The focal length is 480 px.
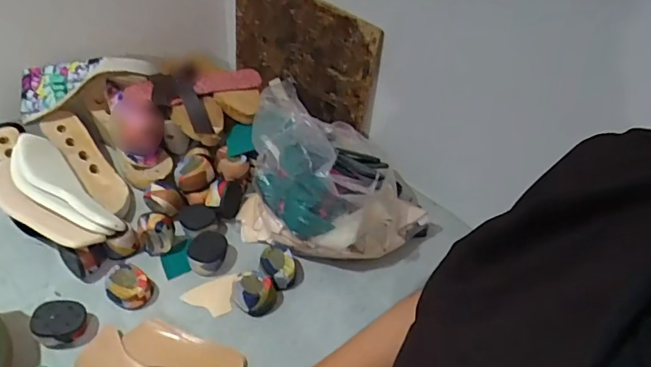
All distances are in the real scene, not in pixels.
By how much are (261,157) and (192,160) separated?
0.146m

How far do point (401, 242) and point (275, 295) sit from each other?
203 mm

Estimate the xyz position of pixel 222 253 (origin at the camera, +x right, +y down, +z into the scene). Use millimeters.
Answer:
(-148, 100, 698)

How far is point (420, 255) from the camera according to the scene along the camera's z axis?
2.478ft

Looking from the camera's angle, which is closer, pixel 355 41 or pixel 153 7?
pixel 355 41

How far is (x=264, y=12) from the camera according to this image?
0.898 meters

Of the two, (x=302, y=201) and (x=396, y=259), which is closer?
(x=302, y=201)

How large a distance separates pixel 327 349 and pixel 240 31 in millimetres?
642

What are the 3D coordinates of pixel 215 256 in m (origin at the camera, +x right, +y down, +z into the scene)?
(-0.157, 0.105, 0.693)

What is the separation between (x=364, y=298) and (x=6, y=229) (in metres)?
0.564

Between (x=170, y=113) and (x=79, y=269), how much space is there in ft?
0.961

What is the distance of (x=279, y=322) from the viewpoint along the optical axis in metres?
0.654

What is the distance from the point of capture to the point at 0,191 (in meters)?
0.681

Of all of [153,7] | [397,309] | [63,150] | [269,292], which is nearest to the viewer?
[397,309]

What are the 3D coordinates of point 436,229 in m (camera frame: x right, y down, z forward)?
(0.181, 0.075, 0.789)

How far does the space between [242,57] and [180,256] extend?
479 mm

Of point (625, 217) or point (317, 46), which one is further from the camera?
point (317, 46)

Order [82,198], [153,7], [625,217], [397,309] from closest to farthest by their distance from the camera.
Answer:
1. [625,217]
2. [397,309]
3. [82,198]
4. [153,7]

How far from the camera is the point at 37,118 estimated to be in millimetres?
785

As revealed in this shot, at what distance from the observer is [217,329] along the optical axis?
0.647 metres

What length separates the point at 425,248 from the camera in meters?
0.762

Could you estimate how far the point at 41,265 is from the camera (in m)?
0.698

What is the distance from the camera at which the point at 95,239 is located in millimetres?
663
